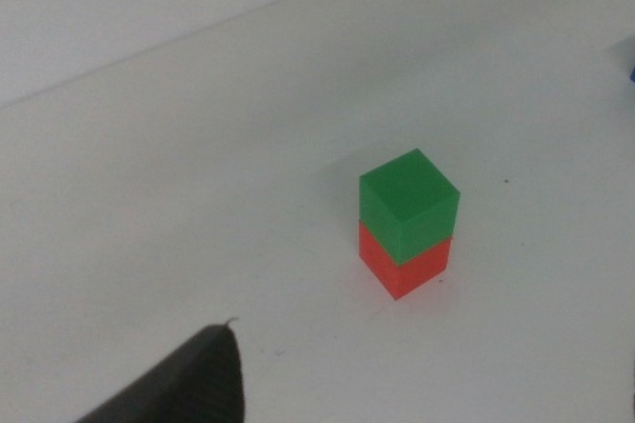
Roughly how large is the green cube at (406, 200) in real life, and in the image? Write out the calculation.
Physical size ≈ 6.7 cm
Opposite edges: (386, 165), (431, 244)
Size in pixels = √((431 − 386)² + (244 − 165)²) = 91 px
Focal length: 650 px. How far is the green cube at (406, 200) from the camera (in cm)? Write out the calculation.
Distance = focal length × physical size / size in pixels = 650 × 6.7 / 91 = 47.9 cm
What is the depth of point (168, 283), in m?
0.506
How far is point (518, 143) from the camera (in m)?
0.618
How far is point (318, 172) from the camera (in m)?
0.597
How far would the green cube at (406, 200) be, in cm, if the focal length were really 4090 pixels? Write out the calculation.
Distance = focal length × physical size / size in pixels = 4090 × 6.7 / 91 = 301.1 cm
